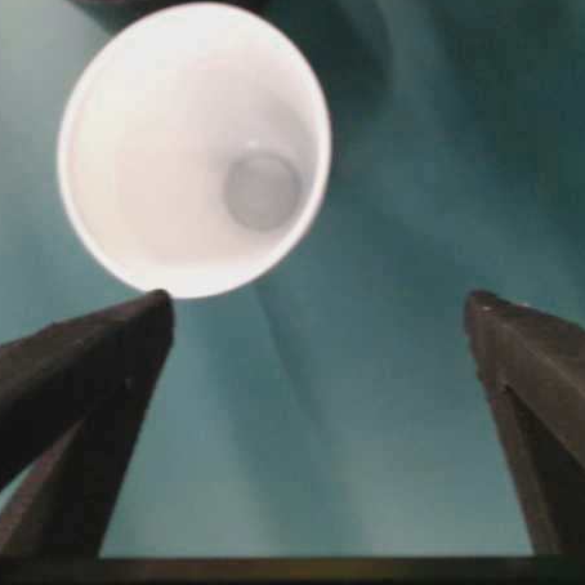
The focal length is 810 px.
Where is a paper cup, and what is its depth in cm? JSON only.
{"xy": [192, 147], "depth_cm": 27.9}
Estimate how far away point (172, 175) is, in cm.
27.4
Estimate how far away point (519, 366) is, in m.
0.10
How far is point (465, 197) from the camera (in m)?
0.29
